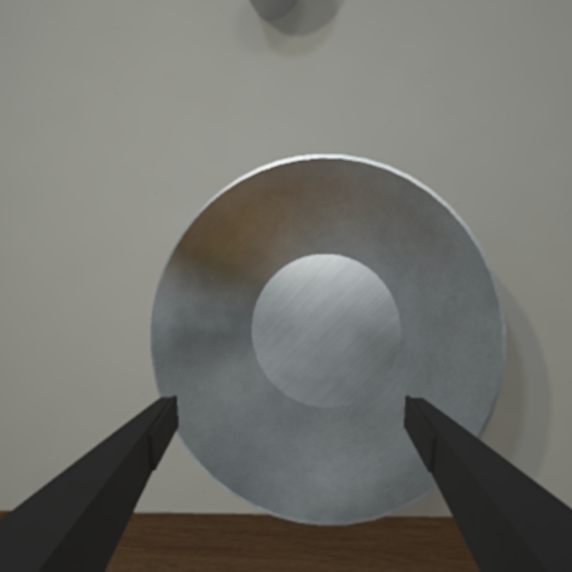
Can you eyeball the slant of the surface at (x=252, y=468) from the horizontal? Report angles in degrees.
51

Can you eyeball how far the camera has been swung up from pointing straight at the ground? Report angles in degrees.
21

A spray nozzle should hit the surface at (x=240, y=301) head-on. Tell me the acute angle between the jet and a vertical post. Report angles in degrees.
45

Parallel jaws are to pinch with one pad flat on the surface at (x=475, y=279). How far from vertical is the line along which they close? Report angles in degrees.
54

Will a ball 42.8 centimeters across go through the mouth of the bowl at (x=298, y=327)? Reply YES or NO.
NO

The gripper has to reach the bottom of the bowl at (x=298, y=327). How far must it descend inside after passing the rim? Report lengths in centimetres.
6.8

